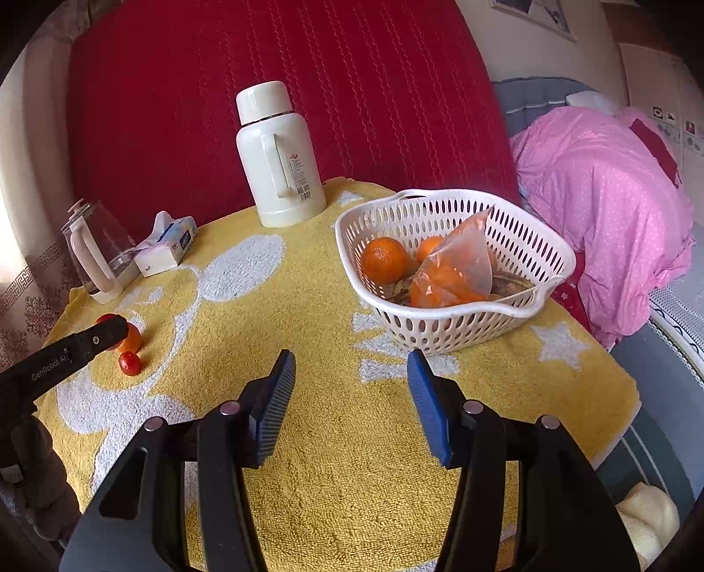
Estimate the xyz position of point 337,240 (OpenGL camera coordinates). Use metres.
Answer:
(-0.008, 0.035, -0.196)

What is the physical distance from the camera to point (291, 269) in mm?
318

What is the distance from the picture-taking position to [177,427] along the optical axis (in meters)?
0.069

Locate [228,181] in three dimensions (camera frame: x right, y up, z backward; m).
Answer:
(-0.386, 0.341, -0.758)

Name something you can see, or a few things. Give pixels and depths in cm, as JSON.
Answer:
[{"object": "small tomato", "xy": [130, 364], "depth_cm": 21.4}, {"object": "plastic bag", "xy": [457, 268], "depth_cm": 16.0}, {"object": "white basket", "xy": [453, 325], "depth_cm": 13.8}]

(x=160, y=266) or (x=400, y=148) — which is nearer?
(x=160, y=266)

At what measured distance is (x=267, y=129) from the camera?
1.127ft

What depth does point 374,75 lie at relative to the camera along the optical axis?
0.713m

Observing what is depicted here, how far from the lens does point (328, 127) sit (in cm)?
76.0

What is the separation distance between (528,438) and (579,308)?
1053 mm

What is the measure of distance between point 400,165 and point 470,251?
2.559 feet

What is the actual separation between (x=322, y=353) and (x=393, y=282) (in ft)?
0.271

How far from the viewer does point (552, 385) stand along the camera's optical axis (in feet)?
0.461

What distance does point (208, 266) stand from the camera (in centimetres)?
37.4

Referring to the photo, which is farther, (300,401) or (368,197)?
(368,197)

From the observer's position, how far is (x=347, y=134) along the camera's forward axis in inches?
30.57

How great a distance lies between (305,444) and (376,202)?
0.212 metres

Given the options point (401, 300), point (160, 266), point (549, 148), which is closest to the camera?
point (401, 300)
